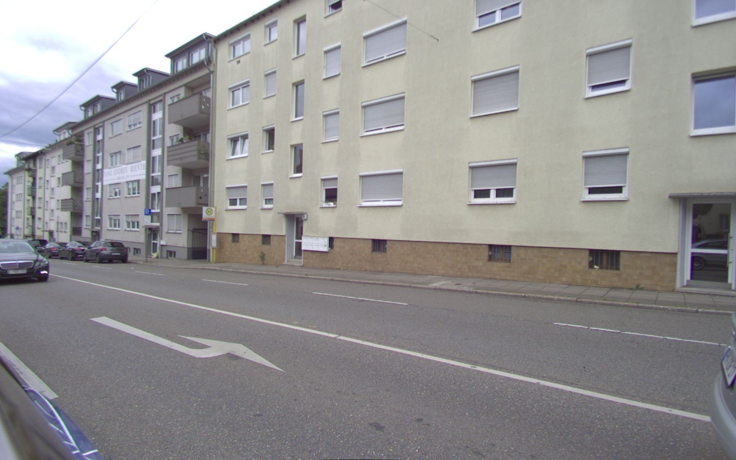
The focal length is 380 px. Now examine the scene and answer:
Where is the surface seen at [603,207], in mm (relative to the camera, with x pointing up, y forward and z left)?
(587, 10645, -6730)

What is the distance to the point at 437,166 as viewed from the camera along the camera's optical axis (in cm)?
1388

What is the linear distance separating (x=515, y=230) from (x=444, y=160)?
11.4 feet

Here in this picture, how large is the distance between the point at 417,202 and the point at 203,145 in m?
15.6

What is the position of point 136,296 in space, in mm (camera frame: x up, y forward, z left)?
(-1650, 9619, 5682)

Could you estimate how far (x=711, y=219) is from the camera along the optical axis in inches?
496

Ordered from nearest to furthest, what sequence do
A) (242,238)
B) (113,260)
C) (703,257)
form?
(703,257) → (242,238) → (113,260)

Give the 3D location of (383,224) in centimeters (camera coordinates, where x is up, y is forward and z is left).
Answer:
(16, 1540, -84)

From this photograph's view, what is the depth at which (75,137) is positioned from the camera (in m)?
42.3

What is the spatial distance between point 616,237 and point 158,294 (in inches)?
483

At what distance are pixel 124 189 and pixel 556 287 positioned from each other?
113 feet

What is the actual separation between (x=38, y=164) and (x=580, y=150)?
216 ft

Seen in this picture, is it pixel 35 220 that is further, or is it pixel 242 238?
pixel 35 220

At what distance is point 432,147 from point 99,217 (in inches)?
1431

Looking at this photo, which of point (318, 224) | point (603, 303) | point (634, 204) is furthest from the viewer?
point (318, 224)

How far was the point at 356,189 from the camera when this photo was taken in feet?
53.5

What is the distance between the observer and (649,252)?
1003 centimetres

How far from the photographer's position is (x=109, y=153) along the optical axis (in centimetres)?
3530

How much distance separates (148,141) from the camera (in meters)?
29.8

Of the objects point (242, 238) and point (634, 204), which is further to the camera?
point (242, 238)

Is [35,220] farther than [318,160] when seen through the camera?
Yes

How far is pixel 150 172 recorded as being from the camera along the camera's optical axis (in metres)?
29.9

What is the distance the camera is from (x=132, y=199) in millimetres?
31562
